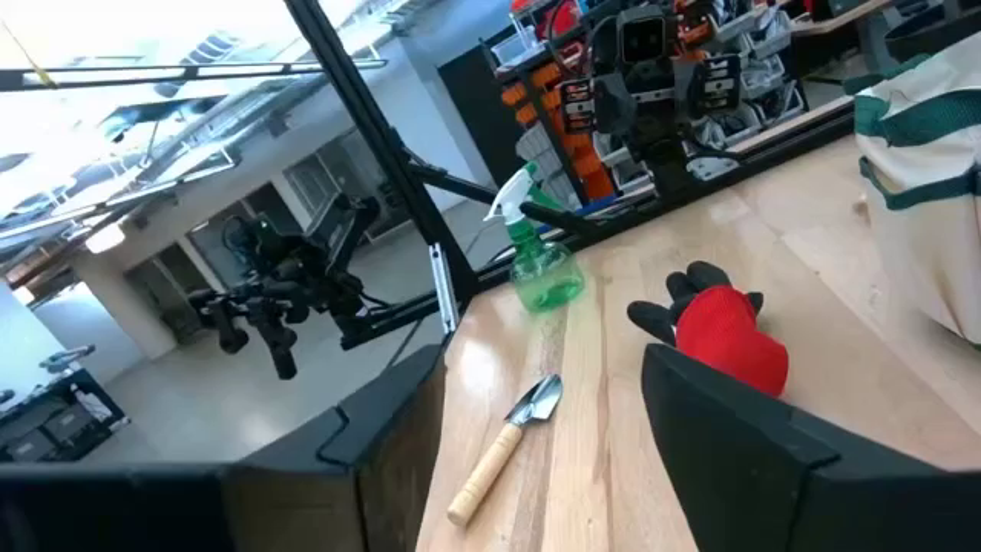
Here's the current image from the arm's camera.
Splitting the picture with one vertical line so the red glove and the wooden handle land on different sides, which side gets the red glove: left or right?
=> right
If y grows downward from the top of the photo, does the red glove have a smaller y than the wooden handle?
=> yes
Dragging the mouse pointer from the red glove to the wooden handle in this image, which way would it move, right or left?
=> left
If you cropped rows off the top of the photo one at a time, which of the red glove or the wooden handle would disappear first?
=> the red glove
